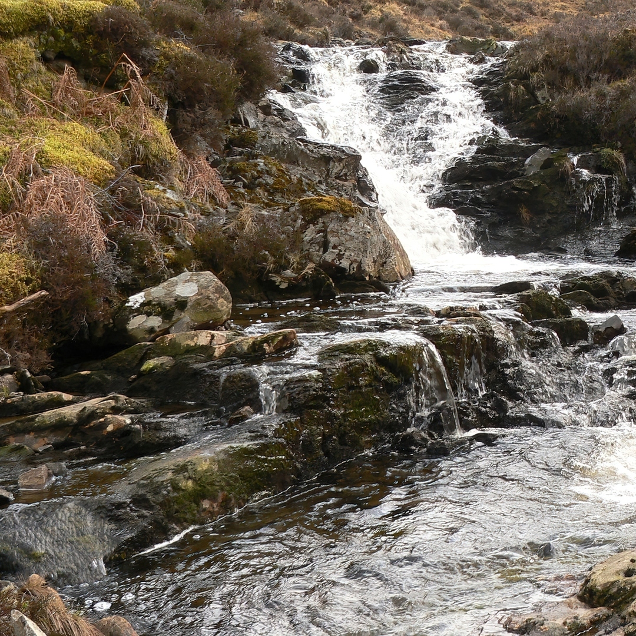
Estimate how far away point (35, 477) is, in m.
5.906
